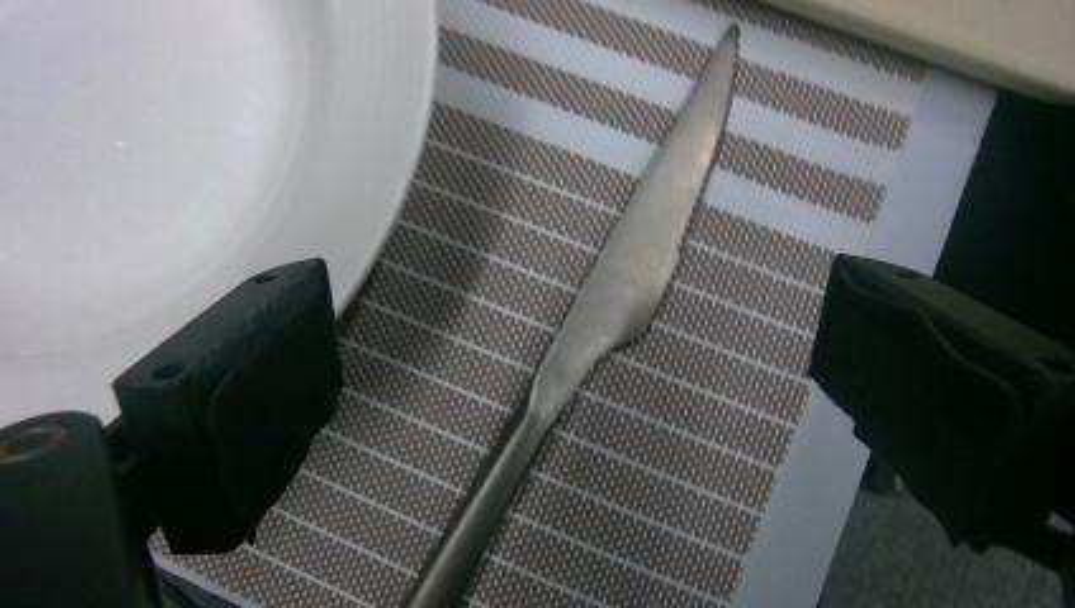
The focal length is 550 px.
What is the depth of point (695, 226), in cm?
16.1
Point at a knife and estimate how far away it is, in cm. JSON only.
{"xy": [617, 300], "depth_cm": 15.8}
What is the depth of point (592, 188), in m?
0.163
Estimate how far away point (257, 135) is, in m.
0.162
